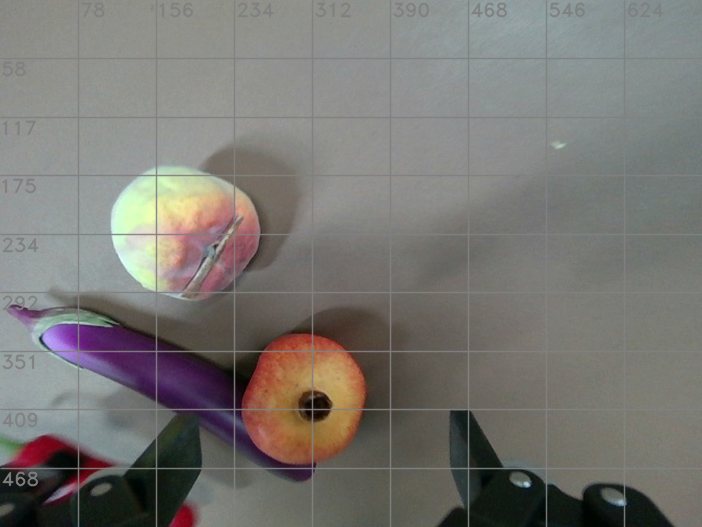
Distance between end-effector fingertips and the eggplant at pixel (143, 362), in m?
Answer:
Around 0.176 m to the eggplant at pixel (143, 362).
